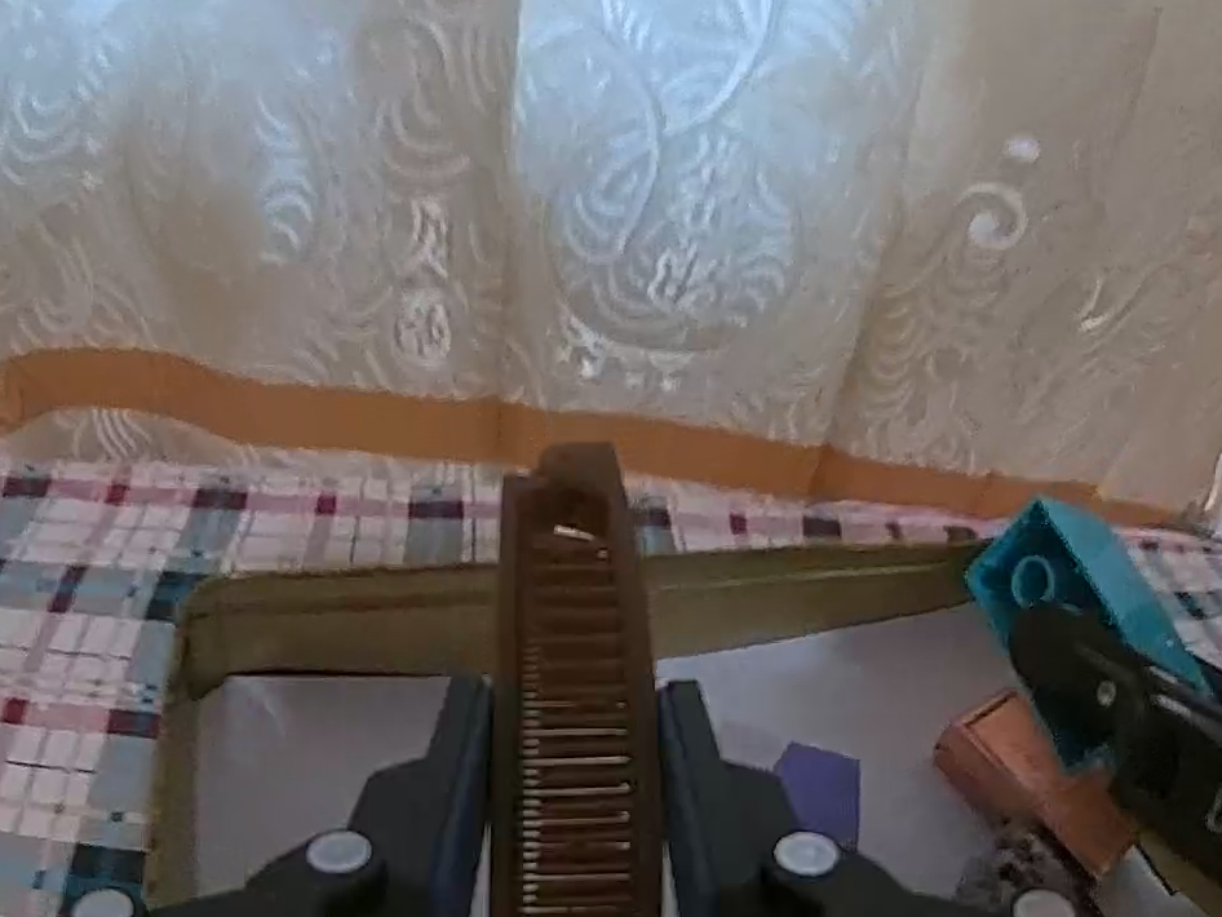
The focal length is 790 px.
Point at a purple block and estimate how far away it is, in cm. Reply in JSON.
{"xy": [823, 780], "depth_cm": 17.3}
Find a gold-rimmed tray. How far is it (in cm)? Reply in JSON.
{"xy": [364, 612], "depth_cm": 20.4}
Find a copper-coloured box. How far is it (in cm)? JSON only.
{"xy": [1023, 767], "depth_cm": 21.1}
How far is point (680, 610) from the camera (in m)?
0.243
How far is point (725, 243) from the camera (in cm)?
27.8
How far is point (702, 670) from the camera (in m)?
0.248
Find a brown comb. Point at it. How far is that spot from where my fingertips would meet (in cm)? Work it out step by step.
Where the fingertips would meet: at (571, 712), depth ≈ 13.1 cm
Brown comb: at (578, 748), depth ≈ 10.6 cm
Forward = object depth - fingertip depth = 10.6 - 13.1 = -2.5 cm
Right of the fingertips ≈ 0.1 cm
Down from the fingertips ≈ -0.1 cm
Distance = sqrt(forward^2 + right^2 + down^2) = sqrt((-2.5)^2 + 0.1^2 + (-0.1)^2) = 2.5 cm
